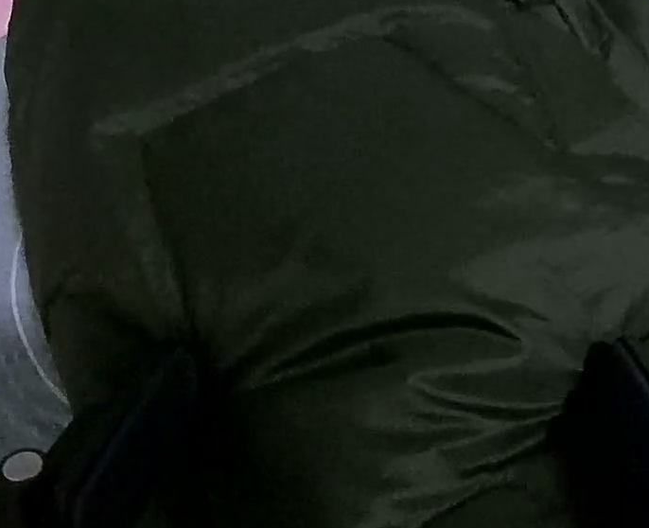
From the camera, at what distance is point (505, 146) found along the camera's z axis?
0.407 feet

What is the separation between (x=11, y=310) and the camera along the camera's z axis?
0.191m

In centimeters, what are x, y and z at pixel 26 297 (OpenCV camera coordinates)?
(-11.0, 1.5, 19.6)

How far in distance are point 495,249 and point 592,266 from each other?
2.2cm

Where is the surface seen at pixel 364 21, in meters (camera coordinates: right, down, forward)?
(0.010, -0.063, 0.143)

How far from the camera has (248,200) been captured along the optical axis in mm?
121

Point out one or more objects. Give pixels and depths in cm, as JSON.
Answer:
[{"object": "large black padded jacket", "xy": [363, 149], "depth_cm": 12.3}]

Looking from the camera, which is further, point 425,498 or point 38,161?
point 38,161

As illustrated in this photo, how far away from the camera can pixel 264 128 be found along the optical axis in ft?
0.424

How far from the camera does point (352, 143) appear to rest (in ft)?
0.407

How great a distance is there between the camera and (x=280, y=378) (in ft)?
0.358

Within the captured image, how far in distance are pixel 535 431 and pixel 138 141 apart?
0.111 metres

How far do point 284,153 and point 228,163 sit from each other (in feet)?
0.042

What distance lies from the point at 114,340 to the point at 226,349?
28 mm

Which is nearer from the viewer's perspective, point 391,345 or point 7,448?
point 391,345

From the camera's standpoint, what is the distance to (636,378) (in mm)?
92

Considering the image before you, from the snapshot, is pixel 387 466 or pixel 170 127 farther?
pixel 170 127

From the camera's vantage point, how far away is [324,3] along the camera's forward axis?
0.146 meters
